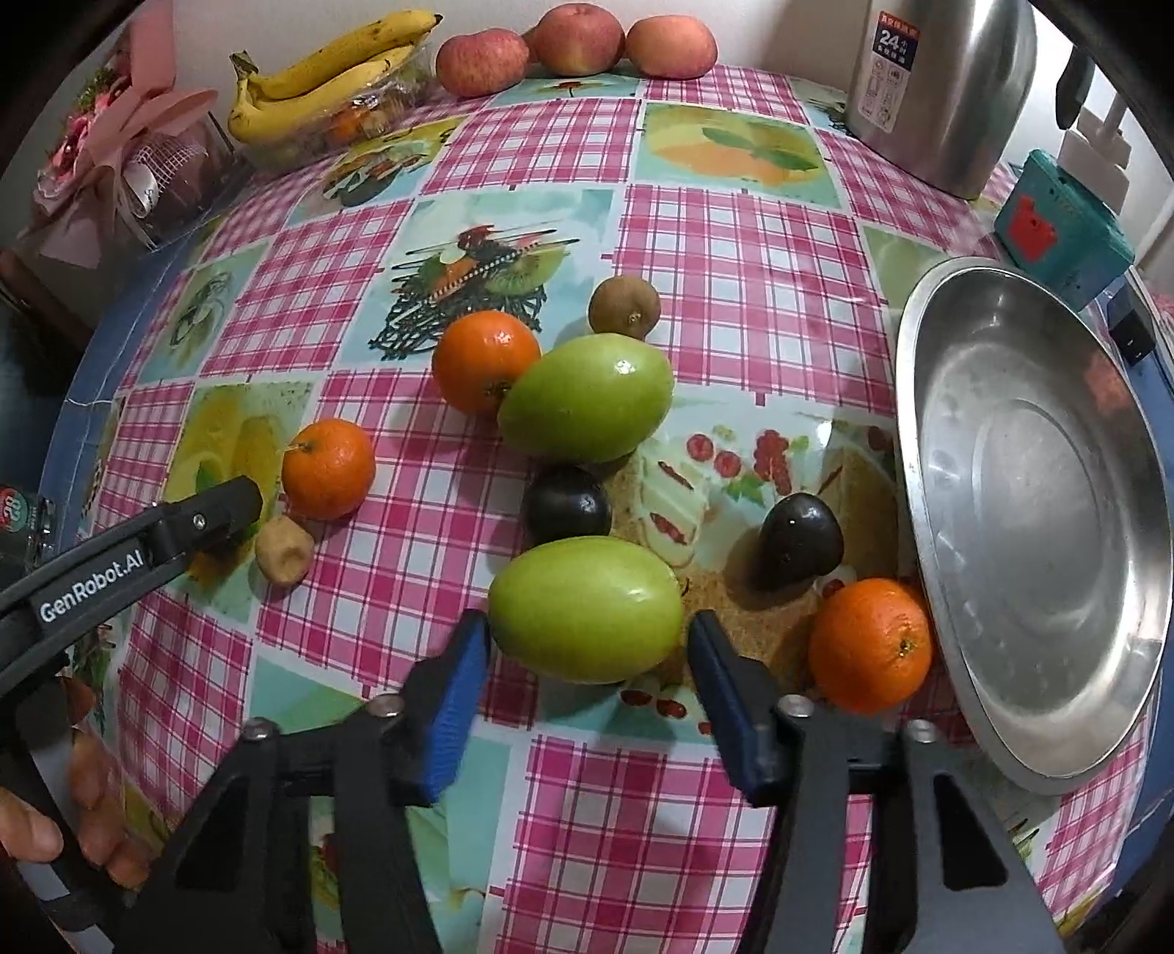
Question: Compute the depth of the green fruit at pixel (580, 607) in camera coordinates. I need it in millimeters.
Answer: About 103 mm

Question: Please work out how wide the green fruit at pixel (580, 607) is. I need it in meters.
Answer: About 0.049 m

